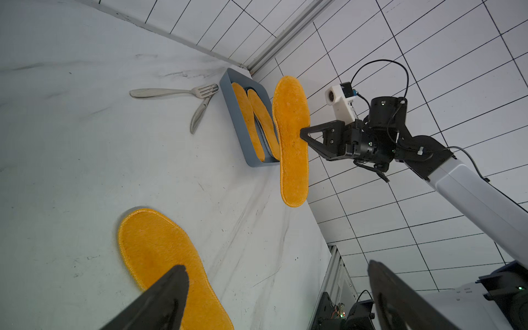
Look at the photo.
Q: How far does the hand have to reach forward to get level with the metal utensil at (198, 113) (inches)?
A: Along the tool axis, the metal utensil at (198, 113) sits beyond the tool tip by 13.9 in.
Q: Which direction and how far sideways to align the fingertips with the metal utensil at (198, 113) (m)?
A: Measured left/right from the fingertips, the metal utensil at (198, 113) sits 0.163 m to the left.
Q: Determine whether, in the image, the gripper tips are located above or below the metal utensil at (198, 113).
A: The gripper tips appear below the metal utensil at (198, 113) in the image.
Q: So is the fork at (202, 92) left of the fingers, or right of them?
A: Measured against the claw, the fork at (202, 92) lies left.
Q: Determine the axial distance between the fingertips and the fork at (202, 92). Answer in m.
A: Along the gripper's pointing direction, the fork at (202, 92) lies ahead of the fingertips by 0.407 m.
